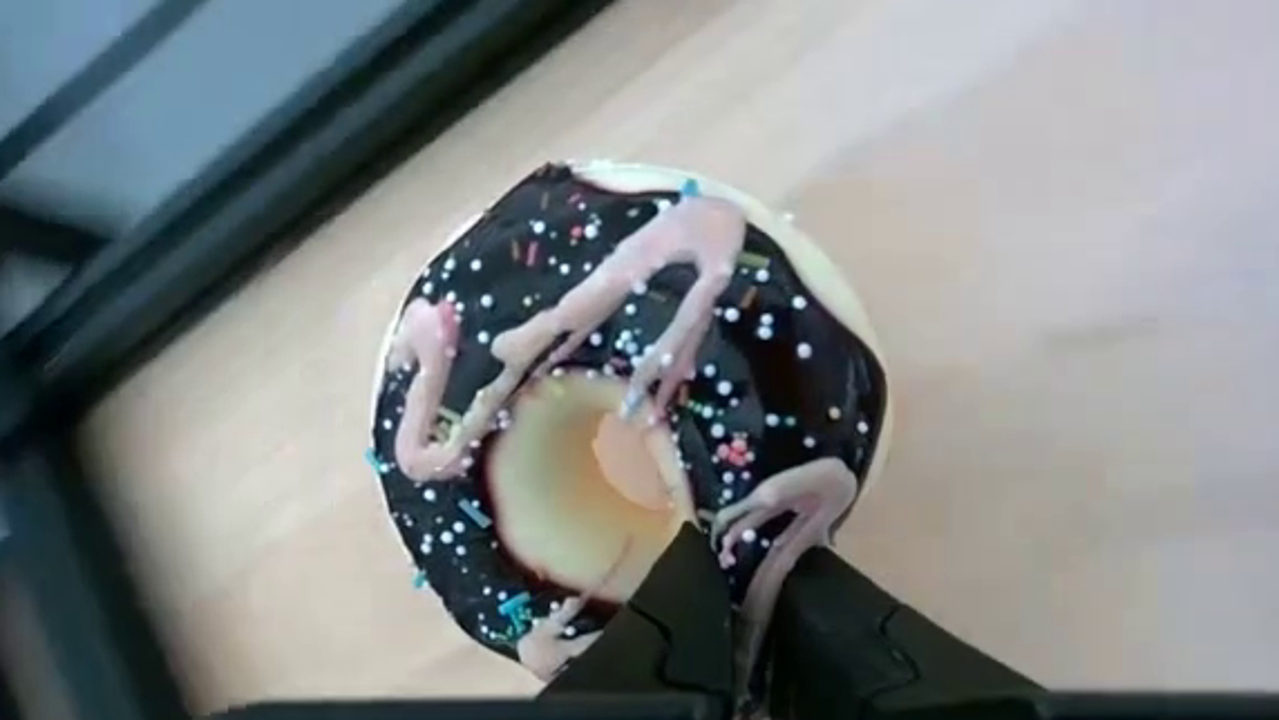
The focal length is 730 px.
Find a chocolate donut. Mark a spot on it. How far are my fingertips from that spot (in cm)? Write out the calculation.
Where the fingertips would meet: at (730, 536), depth: about 11.0 cm
Chocolate donut: at (629, 332), depth: about 9.2 cm
Forward = object depth - fingertip depth = 9.2 - 11.0 = -1.8 cm
Right of the fingertips: about -1.4 cm
Down from the fingertips: about -2.9 cm
Total distance = sqrt(forward^2 + right^2 + down^2) = sqrt((-1.8)^2 + (-1.4)^2 + (-2.9)^2) = 3.7 cm
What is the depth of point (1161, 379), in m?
0.144
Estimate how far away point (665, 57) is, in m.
0.175
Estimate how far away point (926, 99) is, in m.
0.158
